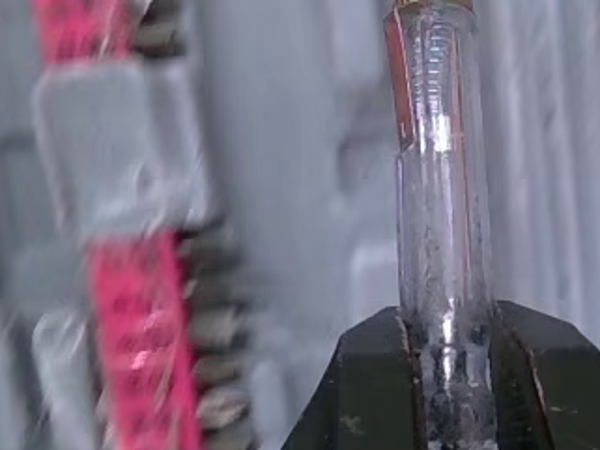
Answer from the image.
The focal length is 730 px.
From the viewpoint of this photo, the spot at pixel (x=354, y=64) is 13.6 centimeters away.
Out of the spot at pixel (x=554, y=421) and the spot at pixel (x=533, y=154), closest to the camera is the spot at pixel (x=554, y=421).
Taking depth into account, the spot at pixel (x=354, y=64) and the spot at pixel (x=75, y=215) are 5.8 centimeters apart.
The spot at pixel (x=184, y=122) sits 13.7 centimeters from the camera.
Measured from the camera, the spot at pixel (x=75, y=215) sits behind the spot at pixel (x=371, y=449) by 7.5 centimeters.
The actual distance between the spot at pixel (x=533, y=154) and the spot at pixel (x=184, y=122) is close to 6.3 centimeters.
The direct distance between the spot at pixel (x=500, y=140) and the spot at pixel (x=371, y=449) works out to 7.7 centimeters.
